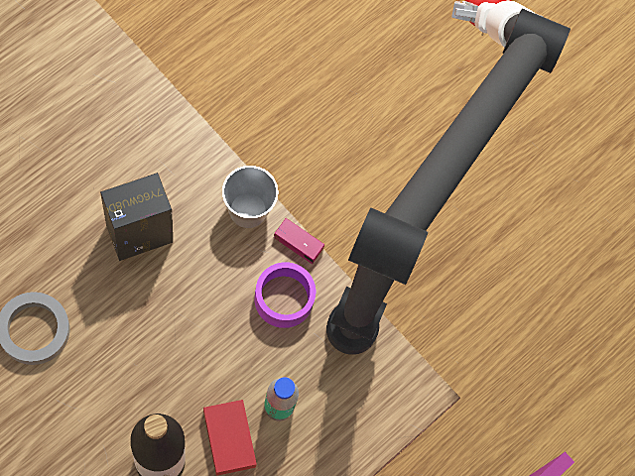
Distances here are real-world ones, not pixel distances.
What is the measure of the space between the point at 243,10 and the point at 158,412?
1.409 meters

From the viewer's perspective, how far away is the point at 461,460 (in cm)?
310.4

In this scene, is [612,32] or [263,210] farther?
[612,32]

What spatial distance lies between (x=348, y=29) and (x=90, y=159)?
3.917 ft

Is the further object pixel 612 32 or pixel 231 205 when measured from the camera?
pixel 612 32

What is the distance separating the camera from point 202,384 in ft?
7.368

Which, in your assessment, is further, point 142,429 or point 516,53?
point 142,429

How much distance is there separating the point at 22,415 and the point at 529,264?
1410mm

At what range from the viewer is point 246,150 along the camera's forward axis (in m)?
3.279

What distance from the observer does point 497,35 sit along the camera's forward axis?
1919 mm

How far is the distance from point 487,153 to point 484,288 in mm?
322

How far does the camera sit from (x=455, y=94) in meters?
3.364

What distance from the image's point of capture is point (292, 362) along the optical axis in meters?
2.268

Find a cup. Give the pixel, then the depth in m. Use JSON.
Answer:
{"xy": [249, 195], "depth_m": 2.342}

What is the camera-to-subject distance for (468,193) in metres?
3.292

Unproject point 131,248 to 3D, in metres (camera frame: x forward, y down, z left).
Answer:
(2.257, 0.016, 0.290)

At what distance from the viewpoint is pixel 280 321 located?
2.249 m

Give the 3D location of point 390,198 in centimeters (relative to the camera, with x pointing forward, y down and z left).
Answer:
(327.2, -8.8, -16.5)

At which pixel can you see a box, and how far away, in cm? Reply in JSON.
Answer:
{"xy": [299, 241], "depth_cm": 230.3}
